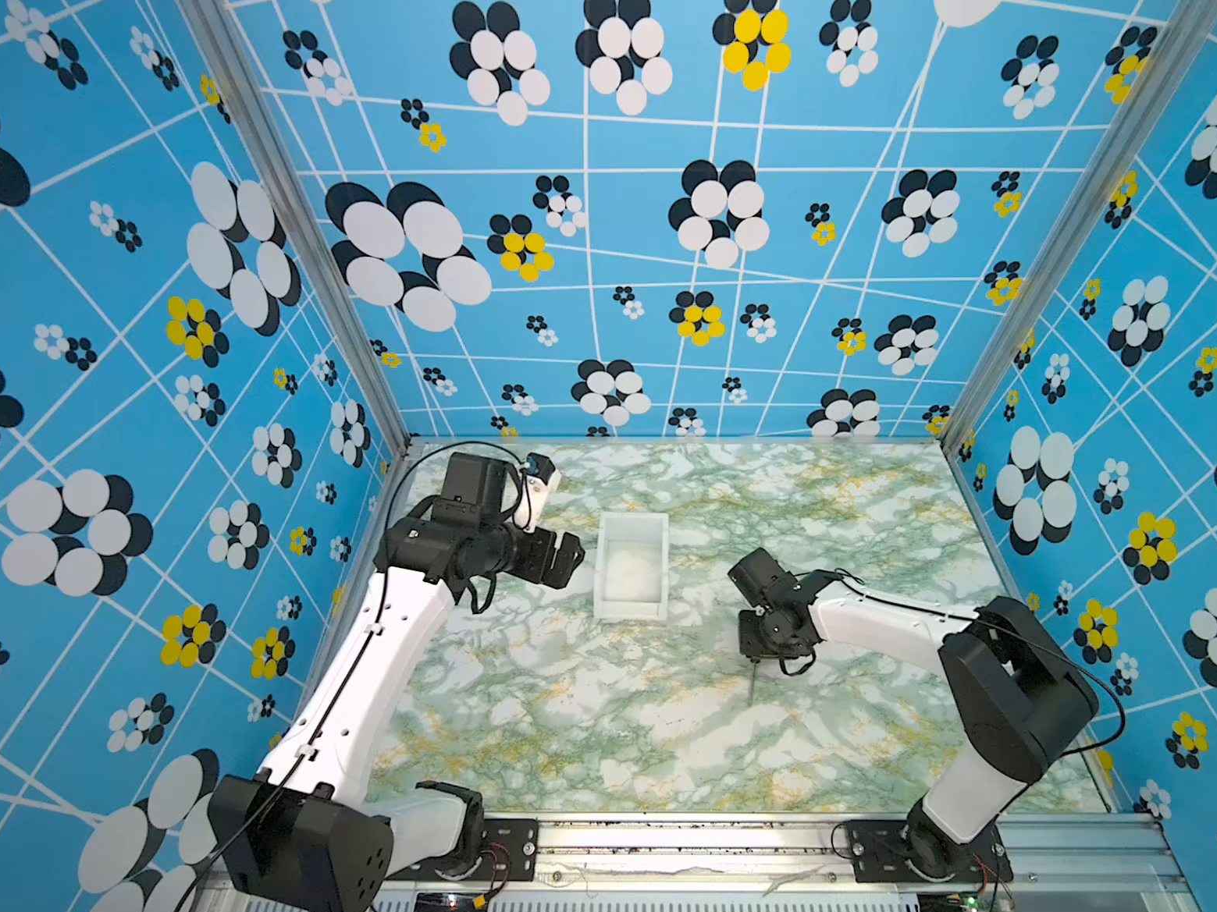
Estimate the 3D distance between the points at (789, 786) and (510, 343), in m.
0.875
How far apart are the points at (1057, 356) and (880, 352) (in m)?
0.279
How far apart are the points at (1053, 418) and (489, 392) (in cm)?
103.5
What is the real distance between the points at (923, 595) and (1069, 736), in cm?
54.1
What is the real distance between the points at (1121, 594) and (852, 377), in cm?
55.4
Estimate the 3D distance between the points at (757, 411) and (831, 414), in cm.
15.7
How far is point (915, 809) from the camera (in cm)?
66.3
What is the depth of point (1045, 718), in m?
0.465
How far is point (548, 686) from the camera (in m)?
0.894
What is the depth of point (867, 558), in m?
1.036
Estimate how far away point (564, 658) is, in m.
0.926
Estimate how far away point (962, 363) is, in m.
1.110
